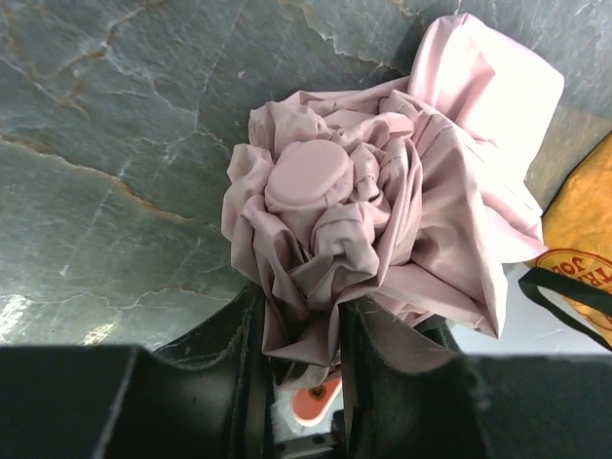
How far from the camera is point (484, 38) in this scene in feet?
0.495

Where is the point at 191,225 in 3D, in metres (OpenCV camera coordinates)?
(-0.040, -0.001, 0.135)

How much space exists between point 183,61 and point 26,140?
0.133ft

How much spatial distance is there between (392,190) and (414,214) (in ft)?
0.051

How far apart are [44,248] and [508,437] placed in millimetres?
117

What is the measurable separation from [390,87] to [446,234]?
0.059 m

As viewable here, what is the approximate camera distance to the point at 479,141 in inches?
6.27

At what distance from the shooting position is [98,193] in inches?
4.14

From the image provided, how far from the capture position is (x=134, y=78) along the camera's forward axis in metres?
0.092

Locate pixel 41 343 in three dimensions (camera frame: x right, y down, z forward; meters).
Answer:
(-0.088, 0.038, 0.127)

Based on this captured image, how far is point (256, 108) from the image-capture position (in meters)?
0.119

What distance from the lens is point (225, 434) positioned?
0.063 meters

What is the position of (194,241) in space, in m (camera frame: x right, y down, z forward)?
(-0.041, 0.004, 0.141)

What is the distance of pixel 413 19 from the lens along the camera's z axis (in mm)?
137

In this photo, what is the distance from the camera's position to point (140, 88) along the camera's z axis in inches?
3.70

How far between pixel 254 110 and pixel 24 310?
0.301 ft

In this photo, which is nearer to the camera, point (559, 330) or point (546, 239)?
point (546, 239)

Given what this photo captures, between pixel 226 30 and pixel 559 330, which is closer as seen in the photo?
pixel 226 30

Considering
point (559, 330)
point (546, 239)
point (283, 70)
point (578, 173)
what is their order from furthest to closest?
point (559, 330) > point (546, 239) > point (578, 173) > point (283, 70)

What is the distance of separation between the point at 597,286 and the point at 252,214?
2.125ft

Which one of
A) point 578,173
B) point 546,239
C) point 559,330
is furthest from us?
point 559,330

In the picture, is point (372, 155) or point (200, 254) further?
point (200, 254)

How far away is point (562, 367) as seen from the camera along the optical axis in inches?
1.29
